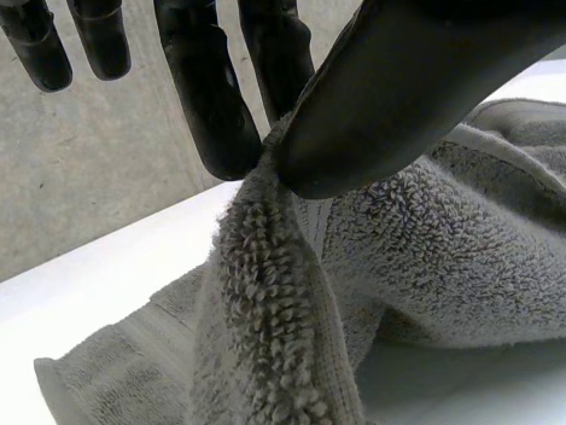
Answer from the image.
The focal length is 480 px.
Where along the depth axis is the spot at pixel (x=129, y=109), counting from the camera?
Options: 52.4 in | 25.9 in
25.9 in
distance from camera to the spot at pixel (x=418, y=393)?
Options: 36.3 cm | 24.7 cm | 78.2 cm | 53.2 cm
24.7 cm
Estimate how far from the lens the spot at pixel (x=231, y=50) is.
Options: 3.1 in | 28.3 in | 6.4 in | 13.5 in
28.3 in
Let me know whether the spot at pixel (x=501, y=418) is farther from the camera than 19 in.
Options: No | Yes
No
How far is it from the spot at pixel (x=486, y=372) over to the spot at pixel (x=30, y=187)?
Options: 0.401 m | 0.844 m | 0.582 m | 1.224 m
0.582 m
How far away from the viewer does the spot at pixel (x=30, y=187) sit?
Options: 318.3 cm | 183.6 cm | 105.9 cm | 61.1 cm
61.1 cm
